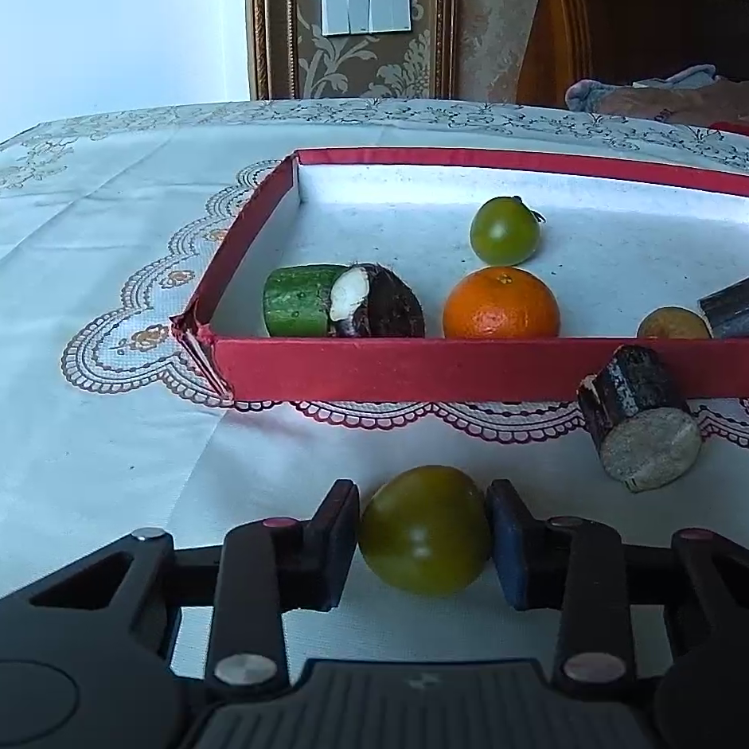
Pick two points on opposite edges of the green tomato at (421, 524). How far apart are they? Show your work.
True size: about 3.1 cm
Opposite edges: (410, 469), (435, 595)
Size in the image = sqrt((435 - 410)^2 + (595 - 469)^2) = 128 px
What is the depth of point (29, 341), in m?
0.235
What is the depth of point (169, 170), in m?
0.423
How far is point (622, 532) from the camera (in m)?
0.167
